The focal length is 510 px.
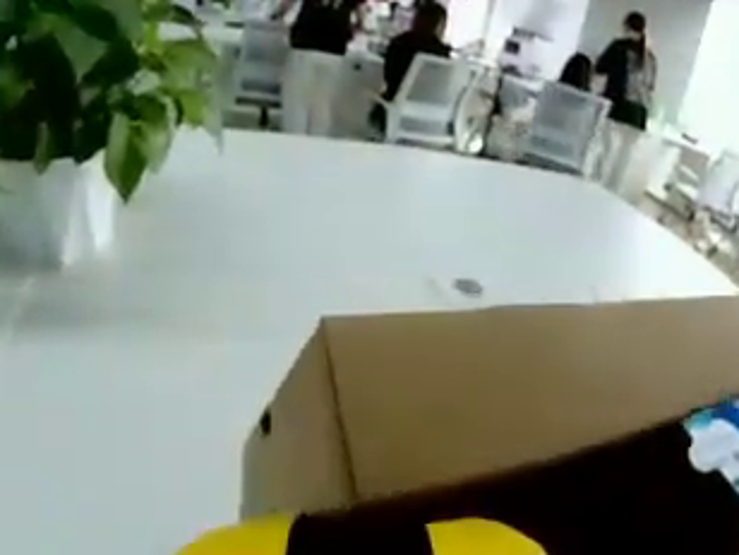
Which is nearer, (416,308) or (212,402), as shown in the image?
(212,402)

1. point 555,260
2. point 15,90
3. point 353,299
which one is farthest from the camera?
point 555,260

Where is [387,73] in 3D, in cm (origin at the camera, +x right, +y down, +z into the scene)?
(10.4, -115.3, 271.1)

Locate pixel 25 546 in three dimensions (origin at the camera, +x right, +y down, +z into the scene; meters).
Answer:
(-0.208, 0.161, 0.222)

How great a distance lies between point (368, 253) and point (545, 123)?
272.0 centimetres

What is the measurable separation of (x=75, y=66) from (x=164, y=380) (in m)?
0.252

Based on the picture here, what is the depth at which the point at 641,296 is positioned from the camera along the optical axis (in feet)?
2.293

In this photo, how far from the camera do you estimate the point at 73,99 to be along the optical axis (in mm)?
363

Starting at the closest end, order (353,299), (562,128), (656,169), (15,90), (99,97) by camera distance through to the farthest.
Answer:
(15,90)
(99,97)
(353,299)
(562,128)
(656,169)

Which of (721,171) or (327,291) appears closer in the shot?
(327,291)

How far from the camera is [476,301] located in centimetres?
58.4

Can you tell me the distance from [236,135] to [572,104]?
2519 mm

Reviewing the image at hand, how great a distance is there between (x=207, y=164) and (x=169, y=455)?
59.0cm

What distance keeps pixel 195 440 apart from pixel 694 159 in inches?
189.56

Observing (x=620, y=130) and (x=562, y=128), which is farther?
(x=620, y=130)

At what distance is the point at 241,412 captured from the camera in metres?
0.367

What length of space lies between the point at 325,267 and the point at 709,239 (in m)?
4.248

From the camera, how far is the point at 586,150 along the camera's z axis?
115.82 inches

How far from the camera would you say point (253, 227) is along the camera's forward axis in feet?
2.088

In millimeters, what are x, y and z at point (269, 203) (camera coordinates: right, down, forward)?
(-141, -106, 709)

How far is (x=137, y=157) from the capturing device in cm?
37.9

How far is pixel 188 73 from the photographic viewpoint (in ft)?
1.602

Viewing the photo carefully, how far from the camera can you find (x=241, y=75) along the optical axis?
2908 millimetres
